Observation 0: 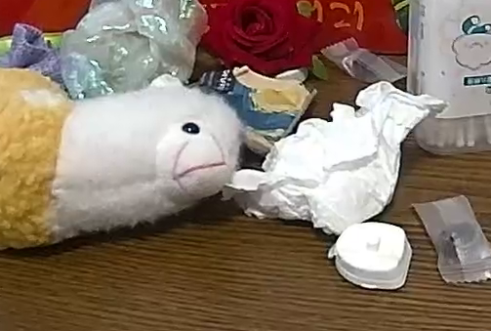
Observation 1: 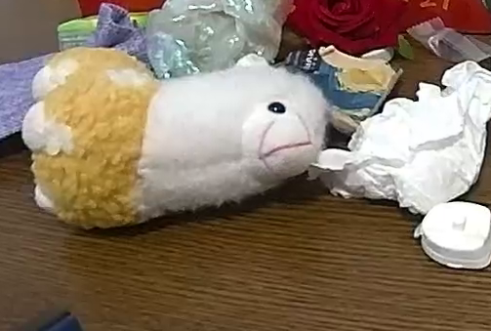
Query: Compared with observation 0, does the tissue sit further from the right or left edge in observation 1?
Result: left
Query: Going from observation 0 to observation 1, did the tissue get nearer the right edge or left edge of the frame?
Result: right edge
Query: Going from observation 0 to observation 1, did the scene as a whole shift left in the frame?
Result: no
